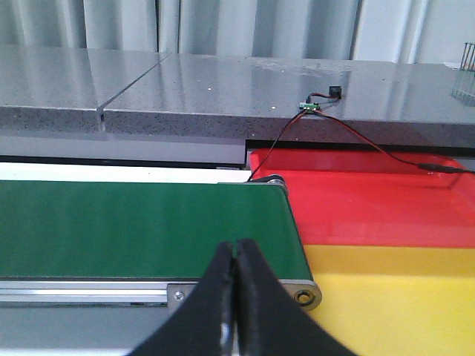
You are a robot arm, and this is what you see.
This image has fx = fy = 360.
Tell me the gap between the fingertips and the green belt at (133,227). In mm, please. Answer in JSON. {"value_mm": 230}
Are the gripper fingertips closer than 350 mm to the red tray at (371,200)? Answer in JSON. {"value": false}
